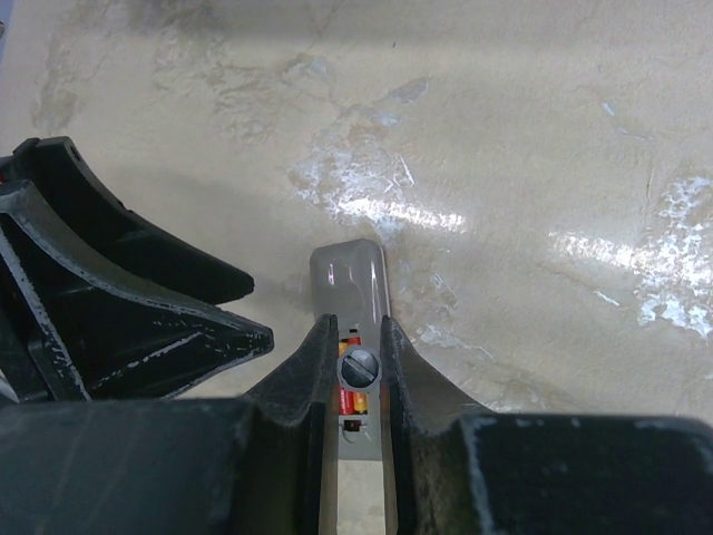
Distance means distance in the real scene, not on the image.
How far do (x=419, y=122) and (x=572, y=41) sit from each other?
0.093 metres

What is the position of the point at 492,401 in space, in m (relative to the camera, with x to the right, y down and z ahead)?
(0.071, 0.071, 0.242)

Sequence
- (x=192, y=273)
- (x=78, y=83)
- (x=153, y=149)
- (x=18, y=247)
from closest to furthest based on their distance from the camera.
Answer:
(x=18, y=247), (x=192, y=273), (x=153, y=149), (x=78, y=83)

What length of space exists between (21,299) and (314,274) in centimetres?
15.4

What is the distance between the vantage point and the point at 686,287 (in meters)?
0.206

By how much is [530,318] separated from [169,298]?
7.07 inches

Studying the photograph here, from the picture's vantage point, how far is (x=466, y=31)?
10.46 inches

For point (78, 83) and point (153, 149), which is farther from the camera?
point (78, 83)

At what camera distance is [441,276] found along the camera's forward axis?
26.1 centimetres

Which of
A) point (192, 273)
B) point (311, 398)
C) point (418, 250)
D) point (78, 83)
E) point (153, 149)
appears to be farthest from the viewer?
point (78, 83)

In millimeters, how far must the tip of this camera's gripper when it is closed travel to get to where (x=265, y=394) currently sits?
69

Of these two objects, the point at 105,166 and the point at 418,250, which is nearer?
the point at 418,250

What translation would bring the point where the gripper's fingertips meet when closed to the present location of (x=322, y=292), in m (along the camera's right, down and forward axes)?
(-0.025, -0.007, 0.123)

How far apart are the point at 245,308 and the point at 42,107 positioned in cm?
37.7

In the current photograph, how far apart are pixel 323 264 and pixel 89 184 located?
0.428 ft

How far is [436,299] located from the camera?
0.857 ft

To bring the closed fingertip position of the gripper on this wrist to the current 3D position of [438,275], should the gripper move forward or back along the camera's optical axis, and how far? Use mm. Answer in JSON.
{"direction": "forward", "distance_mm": 112}

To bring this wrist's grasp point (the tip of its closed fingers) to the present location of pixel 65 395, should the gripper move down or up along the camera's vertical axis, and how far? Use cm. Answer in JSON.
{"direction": "down", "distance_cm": 2.8}

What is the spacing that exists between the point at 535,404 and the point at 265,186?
233 millimetres

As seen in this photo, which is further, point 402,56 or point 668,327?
point 402,56

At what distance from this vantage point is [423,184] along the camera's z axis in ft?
0.887

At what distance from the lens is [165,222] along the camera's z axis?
1.231 feet

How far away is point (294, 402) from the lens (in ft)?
0.253

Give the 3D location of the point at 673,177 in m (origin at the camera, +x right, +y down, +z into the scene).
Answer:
(0.151, -0.047, 0.212)

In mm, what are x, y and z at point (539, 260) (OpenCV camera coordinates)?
(94, -8, 237)

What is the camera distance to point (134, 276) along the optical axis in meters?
0.173

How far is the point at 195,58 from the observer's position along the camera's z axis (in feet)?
1.228
